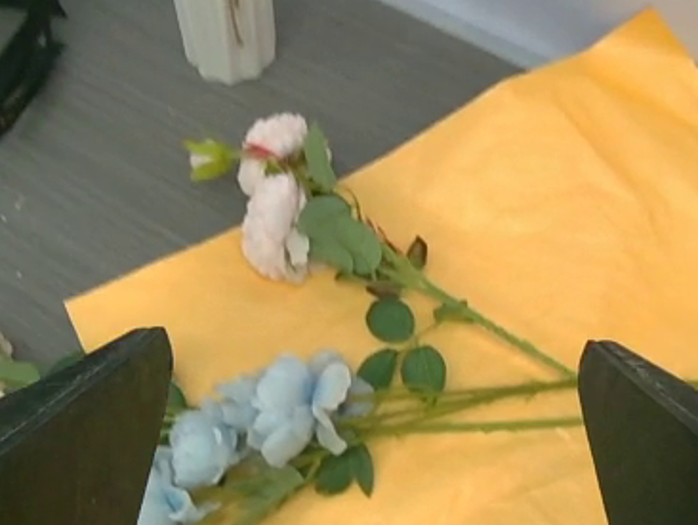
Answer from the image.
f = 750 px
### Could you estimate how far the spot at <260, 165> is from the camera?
56.4 centimeters

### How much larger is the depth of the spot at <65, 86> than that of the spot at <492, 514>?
19.2 centimeters

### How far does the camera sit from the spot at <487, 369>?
52.7 centimeters

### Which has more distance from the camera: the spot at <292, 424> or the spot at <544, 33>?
the spot at <544, 33>

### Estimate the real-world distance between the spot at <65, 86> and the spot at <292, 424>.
40.2 centimeters

